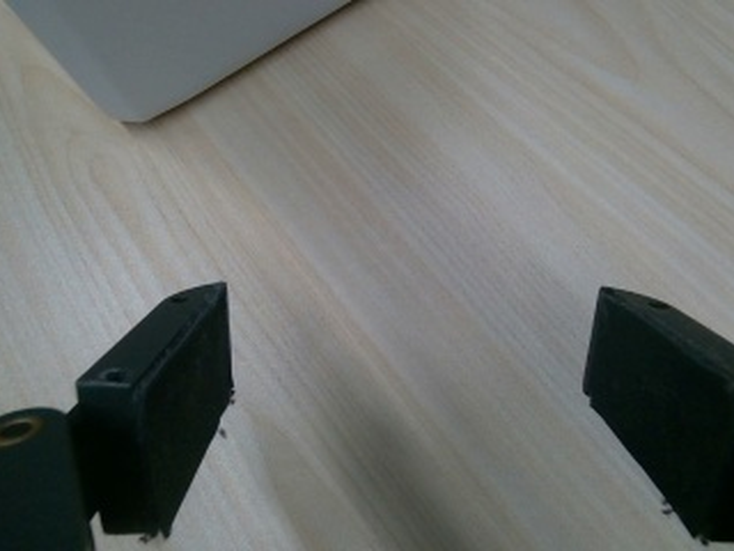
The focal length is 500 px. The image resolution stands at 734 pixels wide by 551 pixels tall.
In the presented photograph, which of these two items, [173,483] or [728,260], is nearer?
[173,483]

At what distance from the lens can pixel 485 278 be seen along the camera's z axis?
15.4 cm

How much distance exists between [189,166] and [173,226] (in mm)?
22

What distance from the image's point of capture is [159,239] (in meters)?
0.159

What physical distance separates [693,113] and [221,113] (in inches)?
6.49

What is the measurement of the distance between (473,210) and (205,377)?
0.107m

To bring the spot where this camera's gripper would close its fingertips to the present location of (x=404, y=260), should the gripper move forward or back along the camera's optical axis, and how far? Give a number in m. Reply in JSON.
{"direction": "forward", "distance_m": 0.044}

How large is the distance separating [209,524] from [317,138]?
0.402 ft

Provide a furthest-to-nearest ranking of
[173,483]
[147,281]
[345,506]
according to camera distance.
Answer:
[147,281] > [345,506] > [173,483]

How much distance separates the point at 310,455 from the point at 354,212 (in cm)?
7.5

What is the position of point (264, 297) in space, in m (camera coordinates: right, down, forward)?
(-0.031, 0.007, 0.152)

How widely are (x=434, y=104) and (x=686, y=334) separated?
4.79 inches

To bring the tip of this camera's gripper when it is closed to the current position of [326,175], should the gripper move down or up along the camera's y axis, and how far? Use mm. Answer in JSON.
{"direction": "up", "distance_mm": 40}

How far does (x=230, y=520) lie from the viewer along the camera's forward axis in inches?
5.17

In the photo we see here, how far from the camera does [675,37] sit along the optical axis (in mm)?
185

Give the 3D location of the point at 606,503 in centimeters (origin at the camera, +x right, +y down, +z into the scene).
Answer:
(6.3, 6.0, 13.2)

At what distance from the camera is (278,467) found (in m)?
0.136

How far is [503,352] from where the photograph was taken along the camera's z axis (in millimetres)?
146

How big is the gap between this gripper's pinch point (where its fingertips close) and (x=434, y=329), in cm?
3.9

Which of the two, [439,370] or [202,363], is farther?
[439,370]

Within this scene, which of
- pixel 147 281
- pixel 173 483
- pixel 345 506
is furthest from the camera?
pixel 147 281

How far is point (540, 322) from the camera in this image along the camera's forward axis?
0.489 ft

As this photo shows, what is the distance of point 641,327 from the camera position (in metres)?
0.085

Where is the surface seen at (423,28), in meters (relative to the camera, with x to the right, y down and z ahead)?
(0.021, -0.093, 0.187)

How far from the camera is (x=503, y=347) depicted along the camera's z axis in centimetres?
14.7

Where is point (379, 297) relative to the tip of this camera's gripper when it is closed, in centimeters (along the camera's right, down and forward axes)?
(-0.3, 0.0, 4.0)

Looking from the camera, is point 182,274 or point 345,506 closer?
point 345,506
